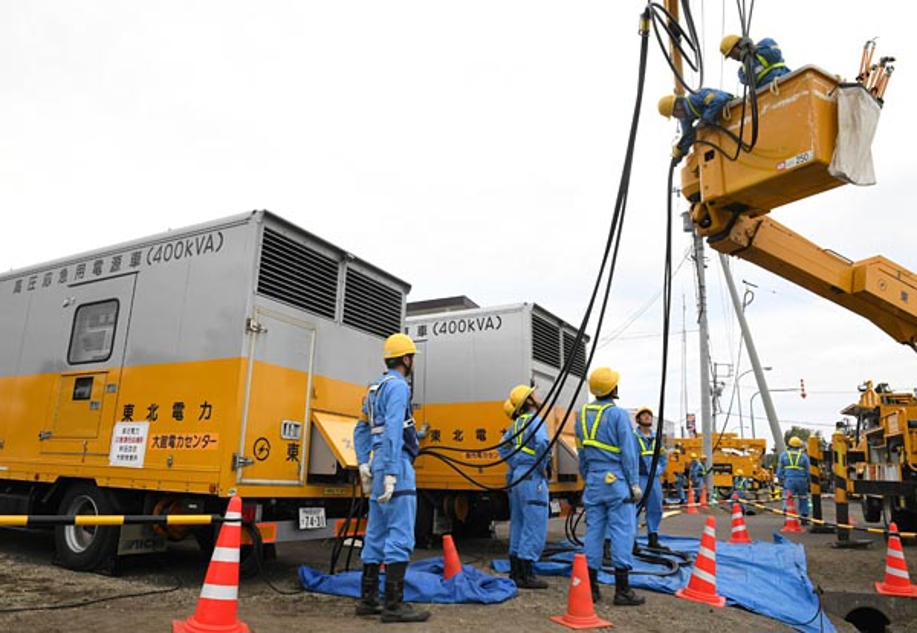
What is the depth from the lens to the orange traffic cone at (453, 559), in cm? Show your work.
Opposite edges: (449, 533), (450, 578)
True size across the line of sight ≈ 39.2 cm
Size in the image = sqrt((450 - 449)^2 + (578 - 533)^2) = 45 px
Focal length ≈ 670 px
Depth = focal length * true size / size in the image = 670 * 39.2 / 45 = 583.6 cm
